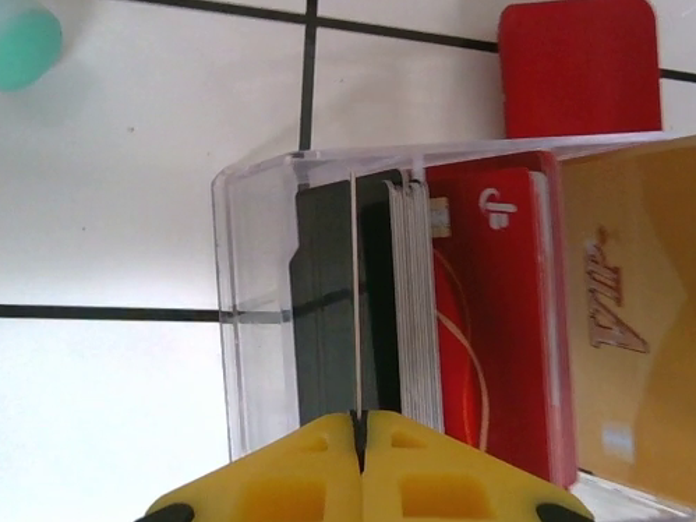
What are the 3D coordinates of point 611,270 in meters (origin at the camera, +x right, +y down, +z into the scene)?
(0.069, 0.002, 0.144)

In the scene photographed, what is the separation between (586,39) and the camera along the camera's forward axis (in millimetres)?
190

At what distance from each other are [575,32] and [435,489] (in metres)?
0.174

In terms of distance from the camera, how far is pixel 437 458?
0.243ft

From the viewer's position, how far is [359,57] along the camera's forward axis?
0.187 meters

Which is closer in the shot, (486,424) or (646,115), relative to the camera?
(486,424)

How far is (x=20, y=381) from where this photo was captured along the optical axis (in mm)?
164

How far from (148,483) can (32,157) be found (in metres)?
0.106

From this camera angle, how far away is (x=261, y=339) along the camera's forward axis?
180 mm

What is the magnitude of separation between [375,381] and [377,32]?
0.122 metres

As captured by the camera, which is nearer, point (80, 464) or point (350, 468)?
point (350, 468)

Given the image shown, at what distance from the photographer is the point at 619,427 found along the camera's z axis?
0.476 ft

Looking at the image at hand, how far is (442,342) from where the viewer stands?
149 millimetres

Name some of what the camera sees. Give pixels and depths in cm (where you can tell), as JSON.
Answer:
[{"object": "credit cards", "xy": [490, 307], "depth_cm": 14.2}, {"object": "clear rack", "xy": [260, 265]}]

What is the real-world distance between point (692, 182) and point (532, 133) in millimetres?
71

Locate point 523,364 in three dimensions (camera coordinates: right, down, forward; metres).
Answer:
(0.044, 0.026, 0.138)

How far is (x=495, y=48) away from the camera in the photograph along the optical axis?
0.199m

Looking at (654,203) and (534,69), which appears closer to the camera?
(654,203)
